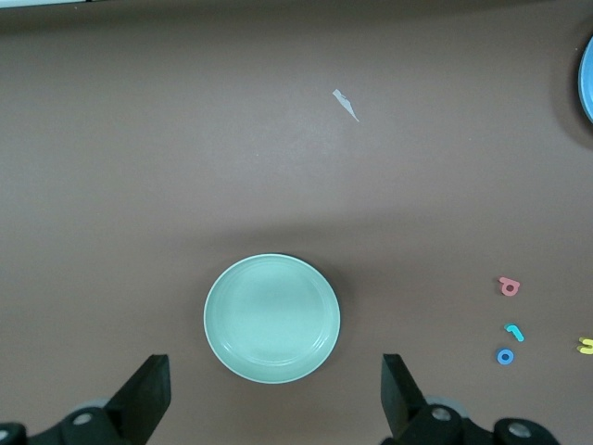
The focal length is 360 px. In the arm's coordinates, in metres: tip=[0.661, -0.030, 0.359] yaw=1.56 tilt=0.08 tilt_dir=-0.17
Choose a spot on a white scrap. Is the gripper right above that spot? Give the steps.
White scrap: at (336, 93)
Where the gripper would land: (295, 228)
Offset right in the image: about 0.061 m
Offset up in the image: about 0.191 m
Image right, in the arm's axes = (cos(yaw), sin(yaw)) = (cos(1.56), sin(1.56)) = (0.011, 1.000)
Image up, in the arm's axes = (-sin(yaw), cos(yaw)) = (-1.000, 0.011)
Move = offset right * image right + offset up * image up = 0.061 * (0.011, 1.000) + 0.191 * (-1.000, 0.011) = (-0.190, 0.063) m
Goal = tip + move = (0.661, -0.030) + (-0.190, 0.063) = (0.471, 0.033) m
Distance to move = sqrt((-0.190)^2 + 0.063^2) = 0.200 m
Lined up (within 0.02 m)? 0.200 >= 0.02, so no
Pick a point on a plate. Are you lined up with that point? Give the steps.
Plate: at (272, 310)
Where the gripper would land: (295, 228)
Offset right in the image: about -0.036 m
Offset up in the image: about -0.122 m
Image right, in the arm's axes = (cos(yaw), sin(yaw)) = (cos(1.56), sin(1.56)) = (0.011, 1.000)
Image up, in the arm's axes = (-sin(yaw), cos(yaw)) = (-1.000, 0.011)
Move = offset right * image right + offset up * image up = -0.036 * (0.011, 1.000) + (-0.122) * (-1.000, 0.011) = (0.122, -0.037) m
Goal = tip + move = (0.661, -0.030) + (0.122, -0.037) = (0.783, -0.067) m
Distance to move = sqrt(0.122^2 + (-0.037)^2) = 0.127 m
Lined up (within 0.02 m)? 0.127 >= 0.02, so no
